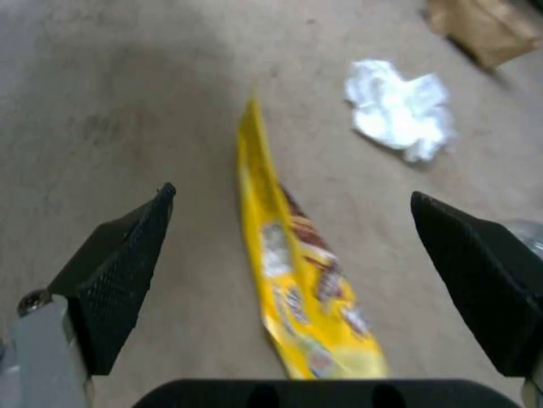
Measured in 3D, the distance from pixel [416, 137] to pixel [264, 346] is 252 millimeters.
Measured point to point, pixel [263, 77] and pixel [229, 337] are 212 millimeters apart.
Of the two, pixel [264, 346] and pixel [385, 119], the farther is pixel [385, 119].
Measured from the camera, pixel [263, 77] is 304 millimeters away.
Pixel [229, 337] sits 176 millimeters from the camera.
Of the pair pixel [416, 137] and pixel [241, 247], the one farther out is pixel [416, 137].
